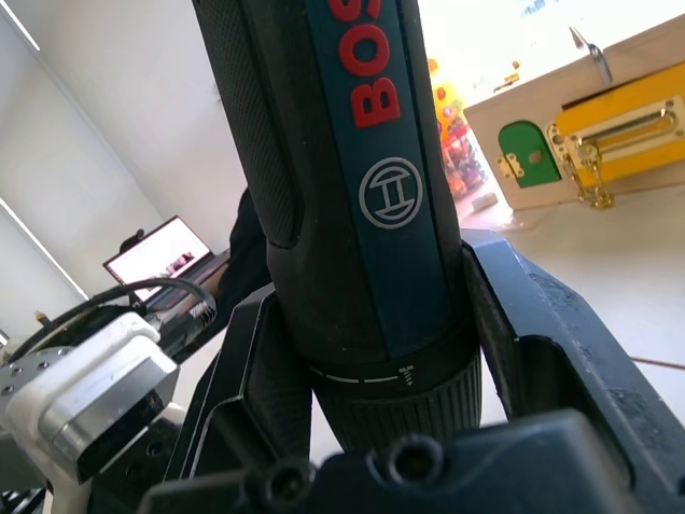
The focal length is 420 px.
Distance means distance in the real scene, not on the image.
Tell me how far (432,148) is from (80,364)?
0.409ft

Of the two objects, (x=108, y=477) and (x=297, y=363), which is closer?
(x=297, y=363)

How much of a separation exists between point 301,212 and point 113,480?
0.150 meters

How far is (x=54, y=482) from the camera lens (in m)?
0.147

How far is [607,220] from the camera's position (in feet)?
1.243

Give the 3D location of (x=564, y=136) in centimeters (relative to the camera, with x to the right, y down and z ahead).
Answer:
(20.7, -11.2, 38.7)

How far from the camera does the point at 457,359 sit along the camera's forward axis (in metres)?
0.077

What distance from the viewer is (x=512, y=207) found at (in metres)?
0.502

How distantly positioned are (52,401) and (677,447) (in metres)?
0.146

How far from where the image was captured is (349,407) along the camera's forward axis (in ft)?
0.263

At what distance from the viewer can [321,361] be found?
0.077m

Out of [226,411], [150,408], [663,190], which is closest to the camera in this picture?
[226,411]

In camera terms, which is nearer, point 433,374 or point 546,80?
point 433,374

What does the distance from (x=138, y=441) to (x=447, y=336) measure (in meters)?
0.142

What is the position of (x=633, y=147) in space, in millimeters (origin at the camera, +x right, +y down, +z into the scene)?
(253, -96, 360)

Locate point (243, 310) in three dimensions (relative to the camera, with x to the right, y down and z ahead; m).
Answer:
(-0.019, 0.010, 0.081)

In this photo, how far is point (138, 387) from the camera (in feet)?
0.431

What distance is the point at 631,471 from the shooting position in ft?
0.148

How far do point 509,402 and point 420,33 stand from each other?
0.186ft

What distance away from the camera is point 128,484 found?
156 millimetres

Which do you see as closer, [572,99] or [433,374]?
[433,374]

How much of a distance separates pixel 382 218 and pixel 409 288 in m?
0.013

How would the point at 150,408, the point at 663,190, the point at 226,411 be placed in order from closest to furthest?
the point at 226,411 → the point at 150,408 → the point at 663,190
